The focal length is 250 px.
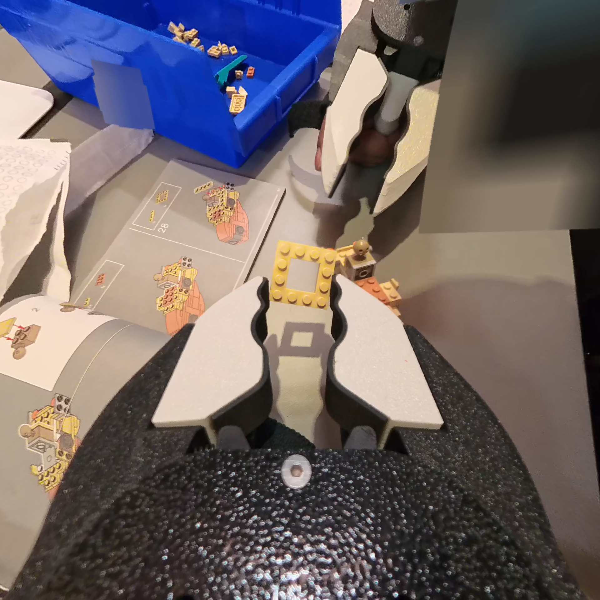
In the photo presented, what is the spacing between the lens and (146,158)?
0.269 m

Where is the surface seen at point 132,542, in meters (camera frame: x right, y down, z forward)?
(-0.027, 0.039, 0.040)

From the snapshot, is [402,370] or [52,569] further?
[402,370]

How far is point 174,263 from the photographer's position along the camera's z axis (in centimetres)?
21.9

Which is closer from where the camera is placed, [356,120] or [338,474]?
[338,474]

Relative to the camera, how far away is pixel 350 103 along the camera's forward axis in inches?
6.49

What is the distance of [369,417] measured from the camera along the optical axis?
6.4cm

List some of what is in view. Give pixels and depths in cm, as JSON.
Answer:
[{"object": "yellow frame plate", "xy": [303, 278], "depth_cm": 21.9}]

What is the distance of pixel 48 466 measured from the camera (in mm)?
141

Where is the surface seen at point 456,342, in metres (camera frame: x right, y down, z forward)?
(0.124, 0.034, 0.201)

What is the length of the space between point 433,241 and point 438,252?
1.3cm

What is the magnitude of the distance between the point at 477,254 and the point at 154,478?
10.89 inches

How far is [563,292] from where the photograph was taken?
219mm

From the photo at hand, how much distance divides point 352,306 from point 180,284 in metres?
0.164

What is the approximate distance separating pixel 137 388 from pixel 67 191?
10.24 inches

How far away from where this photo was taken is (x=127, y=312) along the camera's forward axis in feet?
0.658

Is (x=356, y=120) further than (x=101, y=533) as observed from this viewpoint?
Yes

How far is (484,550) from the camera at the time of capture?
40mm
